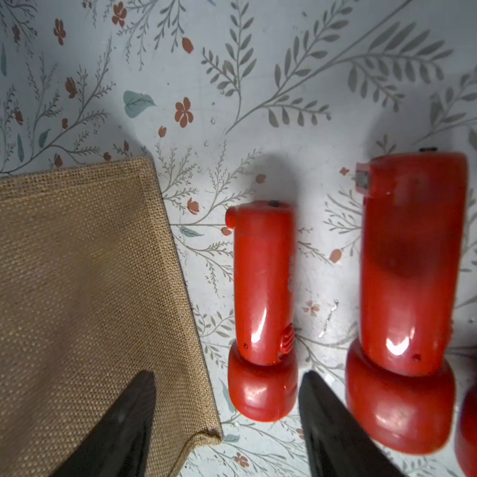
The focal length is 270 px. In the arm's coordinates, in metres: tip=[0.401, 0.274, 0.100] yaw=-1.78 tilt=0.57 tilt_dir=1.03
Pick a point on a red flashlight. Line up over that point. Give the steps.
Red flashlight: at (262, 289)
Going straight down, the gripper lands at: (295, 300)
Offset right in the image ≈ -0.015 m
Offset up in the image ≈ 0.008 m
Image right, in the arm's axes = (cos(yaw), sin(yaw)) = (cos(-1.78), sin(-1.78)) = (-0.208, -0.978)
Image up, in the arm's axes = (-sin(yaw), cos(yaw)) = (0.978, -0.208)
Move = offset right · image right + offset up · image up = -0.015 · (-0.208, -0.978) + 0.008 · (0.978, -0.208) = (0.011, 0.013) m
New position = tip + move = (0.401, 0.274) + (0.011, 0.013) = (0.412, 0.287) m
Length of the move = √(0.011² + 0.013²) = 0.017 m
Already lined up (within 0.02 m)? 0.017 < 0.02, so yes
